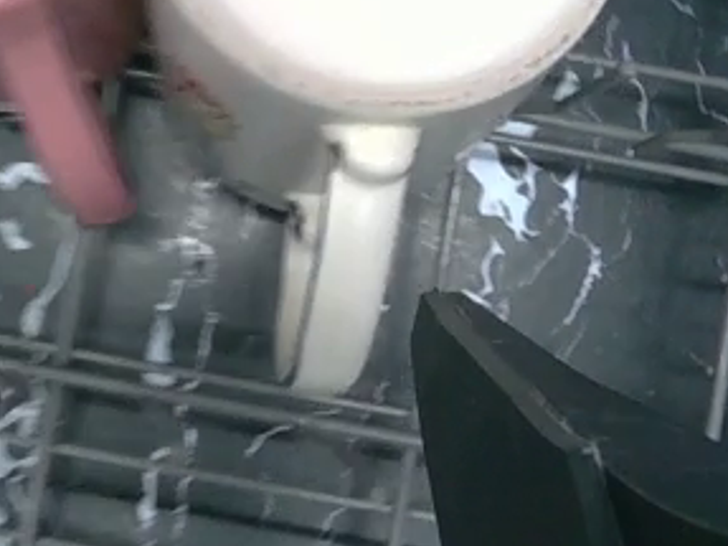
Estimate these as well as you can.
If I'm looking through this camera, how far away is the point at (457, 300)? No need to be exact.
Answer: approximately 6 in
the depth at the point at (714, 222)? No need to be exact.
Answer: approximately 15 in
does the point at (523, 105) sit further than 8 in away from the lens
Answer: yes
Quick one: the point at (328, 138) nearer the lens than the point at (282, 453)?
Answer: yes
